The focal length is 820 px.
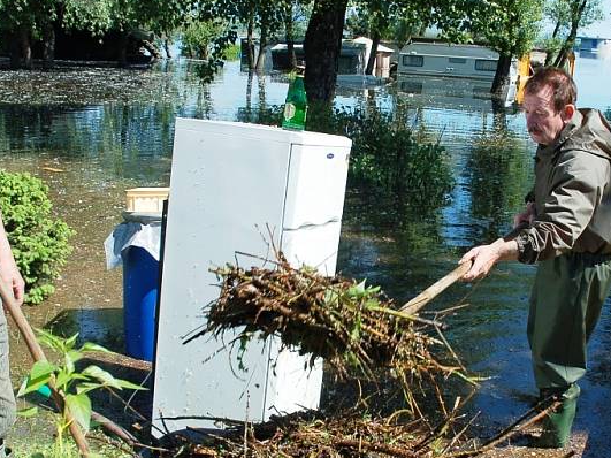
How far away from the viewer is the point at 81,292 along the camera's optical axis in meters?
7.05

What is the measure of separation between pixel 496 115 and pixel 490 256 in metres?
24.2

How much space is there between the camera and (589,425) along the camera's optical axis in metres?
5.14

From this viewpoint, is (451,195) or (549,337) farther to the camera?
(451,195)

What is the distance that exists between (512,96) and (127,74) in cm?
1818

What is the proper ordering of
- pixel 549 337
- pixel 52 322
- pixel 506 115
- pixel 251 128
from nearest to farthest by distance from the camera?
pixel 251 128 < pixel 549 337 < pixel 52 322 < pixel 506 115

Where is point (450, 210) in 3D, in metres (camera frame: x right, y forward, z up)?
(2.02, 11.44, 0.26)

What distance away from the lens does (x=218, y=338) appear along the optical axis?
13.1ft

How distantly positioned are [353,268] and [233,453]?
5.40m

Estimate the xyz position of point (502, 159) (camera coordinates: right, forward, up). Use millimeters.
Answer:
(3961, 16552, 1395)

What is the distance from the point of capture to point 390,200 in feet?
36.5

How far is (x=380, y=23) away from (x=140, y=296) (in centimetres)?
829

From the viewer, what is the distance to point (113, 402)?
16.7ft

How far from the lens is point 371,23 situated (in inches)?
522

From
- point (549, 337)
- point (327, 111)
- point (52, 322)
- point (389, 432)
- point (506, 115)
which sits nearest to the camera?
point (389, 432)

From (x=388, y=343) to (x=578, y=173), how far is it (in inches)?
67.0

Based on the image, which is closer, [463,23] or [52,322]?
[52,322]

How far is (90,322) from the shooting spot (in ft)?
21.0

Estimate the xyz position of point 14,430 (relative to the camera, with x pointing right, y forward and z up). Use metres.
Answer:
(-1.67, 4.65, -1.16)

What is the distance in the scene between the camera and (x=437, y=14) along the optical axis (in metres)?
12.4

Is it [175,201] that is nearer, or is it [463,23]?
[175,201]

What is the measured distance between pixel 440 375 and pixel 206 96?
23.7 metres

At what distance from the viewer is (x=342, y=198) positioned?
13.8ft
